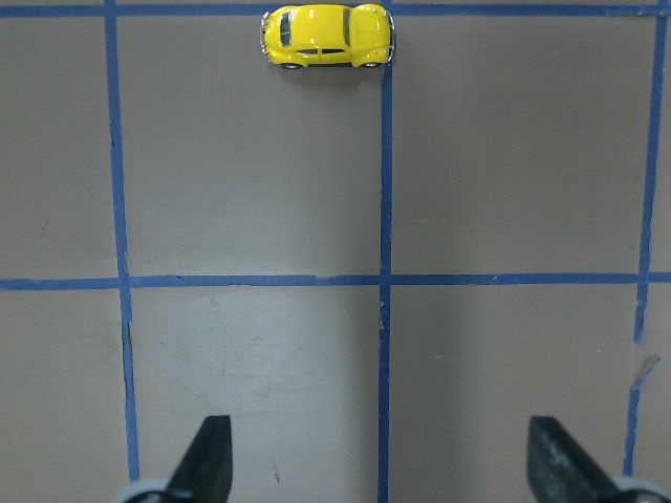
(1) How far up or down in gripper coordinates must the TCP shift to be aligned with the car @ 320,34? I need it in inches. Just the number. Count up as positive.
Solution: 8.2
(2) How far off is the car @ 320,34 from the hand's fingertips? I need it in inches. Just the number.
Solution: 13.1
